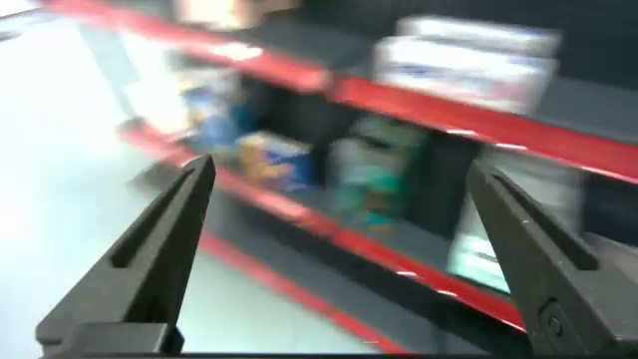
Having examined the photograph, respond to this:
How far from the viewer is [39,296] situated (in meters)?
1.290

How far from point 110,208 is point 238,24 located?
4.106 feet

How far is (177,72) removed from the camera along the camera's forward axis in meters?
1.054

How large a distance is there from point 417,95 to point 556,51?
260 mm

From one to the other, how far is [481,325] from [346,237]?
56.0 centimetres

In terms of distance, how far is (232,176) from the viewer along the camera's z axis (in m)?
1.025

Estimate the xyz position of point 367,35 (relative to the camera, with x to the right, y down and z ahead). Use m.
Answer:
(0.098, -0.292, 0.628)

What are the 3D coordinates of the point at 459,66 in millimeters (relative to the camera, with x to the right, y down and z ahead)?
(189, -159, 430)

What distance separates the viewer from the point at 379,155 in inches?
27.64

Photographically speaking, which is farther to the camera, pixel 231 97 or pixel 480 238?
pixel 231 97

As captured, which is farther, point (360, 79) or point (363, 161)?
point (363, 161)

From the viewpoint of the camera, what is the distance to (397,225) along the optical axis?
2.730 ft

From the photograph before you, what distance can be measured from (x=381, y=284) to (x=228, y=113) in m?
0.758

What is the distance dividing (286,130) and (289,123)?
0.032 m

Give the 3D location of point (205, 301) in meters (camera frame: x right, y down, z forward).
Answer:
(-0.456, 0.476, 1.327)

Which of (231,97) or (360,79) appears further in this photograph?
(231,97)

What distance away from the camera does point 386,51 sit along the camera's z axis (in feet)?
1.570

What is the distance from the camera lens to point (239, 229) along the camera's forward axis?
1.348 meters

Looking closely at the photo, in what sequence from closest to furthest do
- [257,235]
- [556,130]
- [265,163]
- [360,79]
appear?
[556,130] < [360,79] < [265,163] < [257,235]

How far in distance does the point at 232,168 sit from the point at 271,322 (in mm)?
608

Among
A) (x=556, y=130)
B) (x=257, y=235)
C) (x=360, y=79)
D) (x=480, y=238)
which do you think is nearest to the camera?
(x=556, y=130)

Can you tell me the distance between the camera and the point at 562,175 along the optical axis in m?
0.721

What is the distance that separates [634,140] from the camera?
36.2 centimetres
